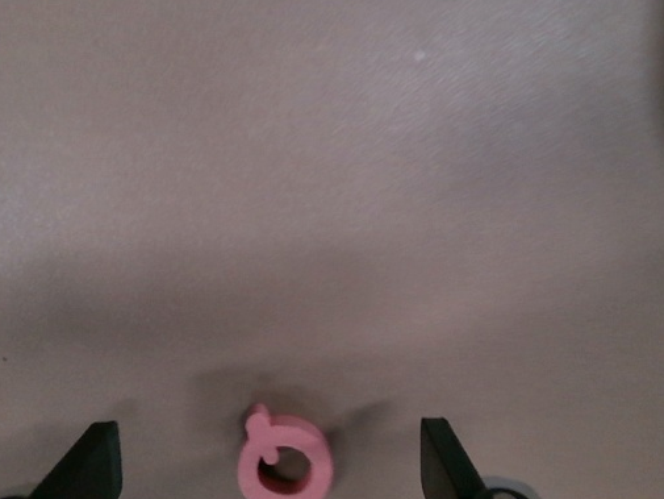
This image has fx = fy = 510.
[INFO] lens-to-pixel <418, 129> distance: 0.166 meters
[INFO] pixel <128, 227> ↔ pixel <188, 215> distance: 0.021 meters
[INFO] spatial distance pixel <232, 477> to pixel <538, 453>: 0.108 meters
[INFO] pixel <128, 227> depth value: 0.166 meters
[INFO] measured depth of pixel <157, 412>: 0.175 meters
